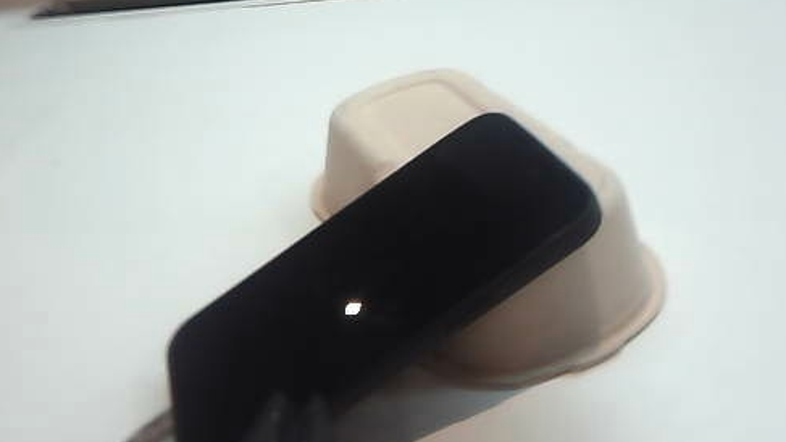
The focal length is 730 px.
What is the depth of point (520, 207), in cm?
25.1
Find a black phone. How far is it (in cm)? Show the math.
Pixel: (472, 220)
Edge pixels: (176, 426), (559, 158)
Apparent size = sqrt((559 - 176)^2 + (426 - 158)^2) = 467 px
Physical size ≈ 16.2 cm
Distance = focal length * physical size / apparent size = 730 * 16.2 / 467 = 25.3 cm
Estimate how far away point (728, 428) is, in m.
0.247
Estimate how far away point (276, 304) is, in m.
0.272
